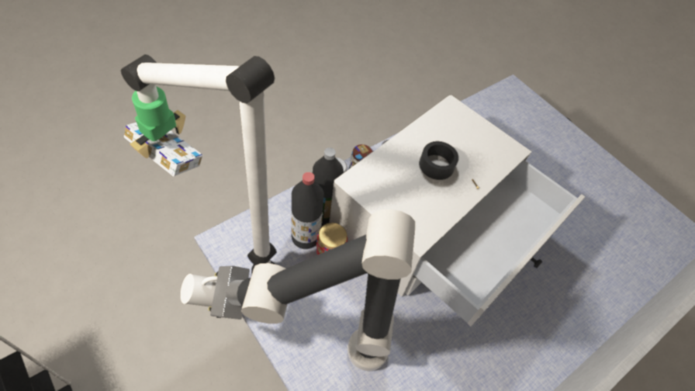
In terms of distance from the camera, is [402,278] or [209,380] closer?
[402,278]

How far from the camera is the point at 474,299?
51.03 inches

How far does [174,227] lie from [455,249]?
4.979 feet

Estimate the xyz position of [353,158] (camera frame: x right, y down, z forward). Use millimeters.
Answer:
(18, -116, 1530)

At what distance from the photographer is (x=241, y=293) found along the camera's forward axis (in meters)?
0.992

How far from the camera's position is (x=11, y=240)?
2.255m

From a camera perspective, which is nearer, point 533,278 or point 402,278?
point 402,278

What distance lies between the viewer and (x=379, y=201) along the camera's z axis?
1304mm

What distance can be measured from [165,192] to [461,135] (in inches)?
64.12

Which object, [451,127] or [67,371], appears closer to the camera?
[451,127]

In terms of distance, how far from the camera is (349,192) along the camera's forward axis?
131.2cm

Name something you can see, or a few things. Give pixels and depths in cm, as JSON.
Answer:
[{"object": "box", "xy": [168, 151], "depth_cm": 119.5}, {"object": "jar", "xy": [330, 237], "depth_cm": 140.1}, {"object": "bottle", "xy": [306, 212], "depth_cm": 131.0}]

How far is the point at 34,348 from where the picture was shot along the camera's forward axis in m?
1.995

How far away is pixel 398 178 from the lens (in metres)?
1.353

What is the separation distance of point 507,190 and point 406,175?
1.210 ft

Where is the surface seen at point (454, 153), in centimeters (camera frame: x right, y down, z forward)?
(29.8, -11.6, 136.1)

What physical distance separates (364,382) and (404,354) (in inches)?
5.33

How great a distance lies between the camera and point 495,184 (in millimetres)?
1375
